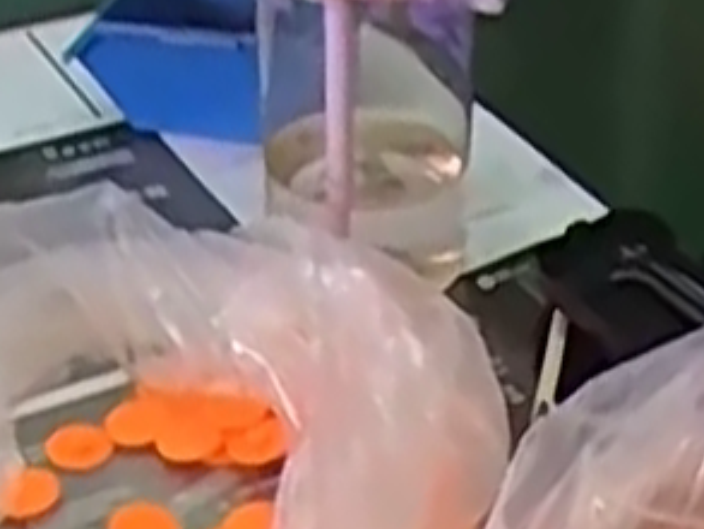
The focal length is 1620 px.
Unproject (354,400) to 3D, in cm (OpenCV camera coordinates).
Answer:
(0.1, 3.8, 45.4)

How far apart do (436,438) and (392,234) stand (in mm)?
167

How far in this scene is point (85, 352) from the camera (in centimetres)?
58.1

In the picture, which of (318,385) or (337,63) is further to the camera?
(337,63)

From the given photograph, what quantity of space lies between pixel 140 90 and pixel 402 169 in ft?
0.492

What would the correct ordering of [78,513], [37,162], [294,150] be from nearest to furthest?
[78,513], [294,150], [37,162]

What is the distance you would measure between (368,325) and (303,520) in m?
0.074

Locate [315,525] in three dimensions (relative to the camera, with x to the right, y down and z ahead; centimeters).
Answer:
(-1.0, 6.9, 43.1)

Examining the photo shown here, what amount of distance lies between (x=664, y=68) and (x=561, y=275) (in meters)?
0.743

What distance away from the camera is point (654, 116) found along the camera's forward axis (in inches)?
51.17

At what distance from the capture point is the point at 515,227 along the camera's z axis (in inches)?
26.23

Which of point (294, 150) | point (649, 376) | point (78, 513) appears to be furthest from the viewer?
point (294, 150)

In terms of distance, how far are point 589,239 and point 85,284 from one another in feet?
0.588

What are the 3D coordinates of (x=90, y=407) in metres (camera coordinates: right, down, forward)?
(-0.093, 0.051, 0.578)

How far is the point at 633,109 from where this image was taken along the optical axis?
131.7 cm

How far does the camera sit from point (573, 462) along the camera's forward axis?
1.441ft

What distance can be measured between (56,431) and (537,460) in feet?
0.698

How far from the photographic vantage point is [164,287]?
55.9cm

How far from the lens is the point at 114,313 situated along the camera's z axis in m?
0.573

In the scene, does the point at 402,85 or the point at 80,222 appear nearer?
the point at 80,222

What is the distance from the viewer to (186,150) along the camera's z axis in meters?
0.737

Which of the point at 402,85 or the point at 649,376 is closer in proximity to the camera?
the point at 649,376

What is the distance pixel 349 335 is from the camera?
47.3 cm
